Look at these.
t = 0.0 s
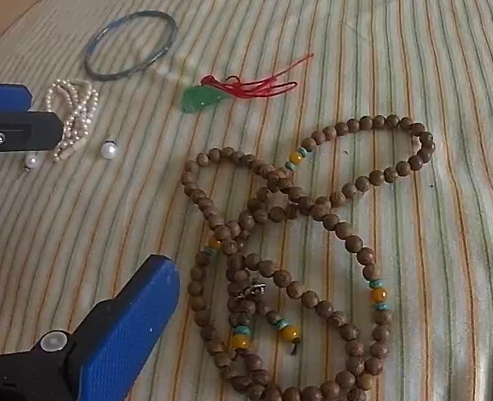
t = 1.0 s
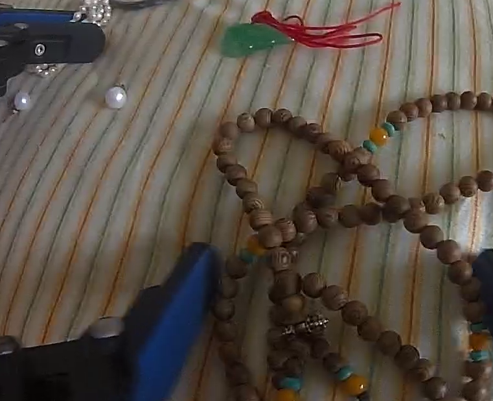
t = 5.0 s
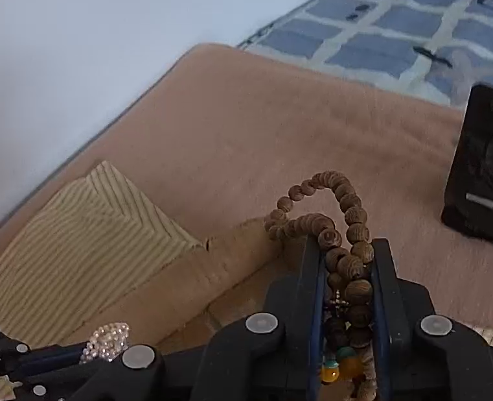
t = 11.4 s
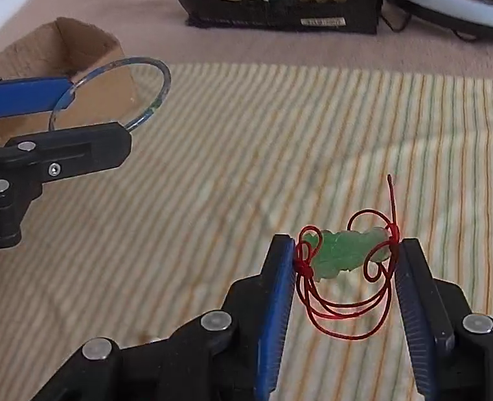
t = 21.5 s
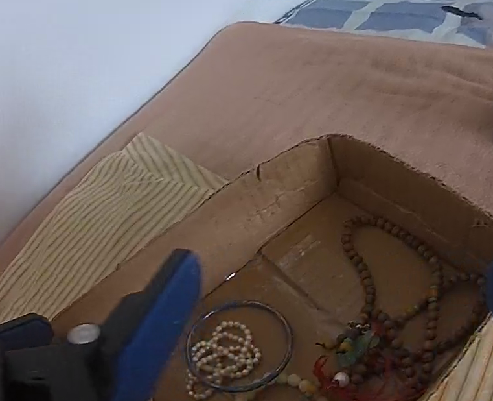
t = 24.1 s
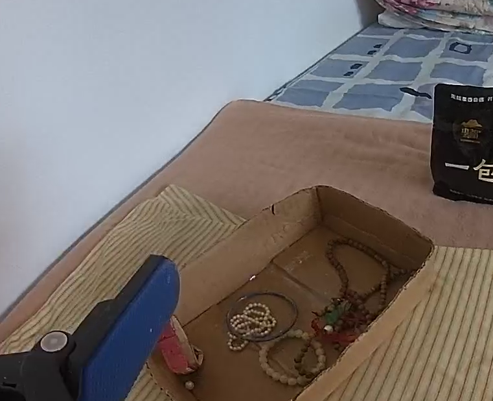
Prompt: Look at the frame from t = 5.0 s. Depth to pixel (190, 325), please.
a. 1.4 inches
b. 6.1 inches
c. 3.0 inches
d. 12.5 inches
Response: d

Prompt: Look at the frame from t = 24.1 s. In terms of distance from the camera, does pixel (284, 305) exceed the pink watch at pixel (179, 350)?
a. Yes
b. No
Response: a

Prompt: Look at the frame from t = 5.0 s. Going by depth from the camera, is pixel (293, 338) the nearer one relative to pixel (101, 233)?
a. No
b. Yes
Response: b

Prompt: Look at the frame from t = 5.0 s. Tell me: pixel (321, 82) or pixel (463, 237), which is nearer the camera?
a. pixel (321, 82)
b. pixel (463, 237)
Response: b

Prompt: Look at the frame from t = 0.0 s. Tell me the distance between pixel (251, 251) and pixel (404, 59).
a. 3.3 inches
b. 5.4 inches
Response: b

